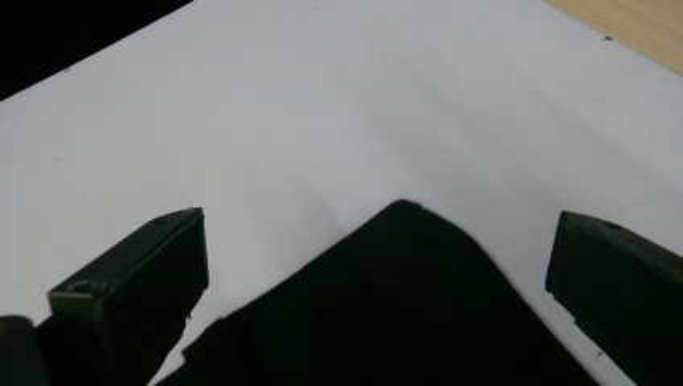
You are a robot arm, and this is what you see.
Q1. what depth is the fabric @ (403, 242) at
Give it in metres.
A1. 0.137 metres

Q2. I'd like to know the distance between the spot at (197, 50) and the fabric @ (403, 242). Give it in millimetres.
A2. 180 millimetres

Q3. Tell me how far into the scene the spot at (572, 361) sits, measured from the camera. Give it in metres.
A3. 0.112 metres

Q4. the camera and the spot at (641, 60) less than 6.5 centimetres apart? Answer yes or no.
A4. No

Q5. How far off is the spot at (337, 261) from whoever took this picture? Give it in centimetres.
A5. 13.9 centimetres

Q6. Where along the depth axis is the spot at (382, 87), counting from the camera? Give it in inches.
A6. 7.1 inches

